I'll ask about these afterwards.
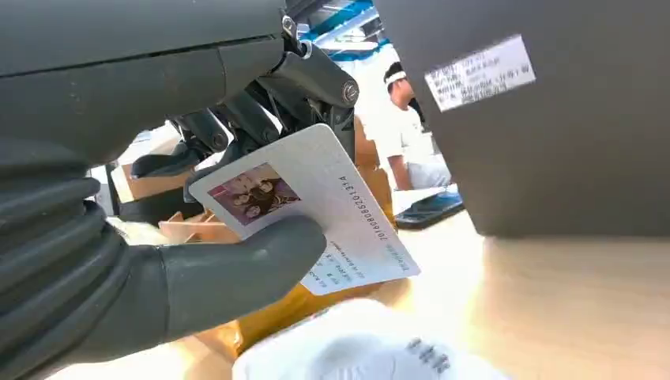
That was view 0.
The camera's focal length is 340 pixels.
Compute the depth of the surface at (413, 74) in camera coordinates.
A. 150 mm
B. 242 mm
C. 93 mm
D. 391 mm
B

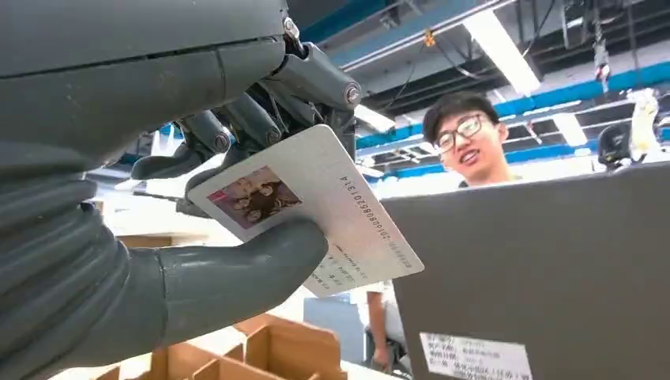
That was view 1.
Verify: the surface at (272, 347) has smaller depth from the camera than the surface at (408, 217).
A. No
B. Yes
A

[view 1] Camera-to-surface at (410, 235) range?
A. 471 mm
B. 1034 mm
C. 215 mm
C

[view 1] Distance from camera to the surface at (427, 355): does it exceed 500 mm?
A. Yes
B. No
B

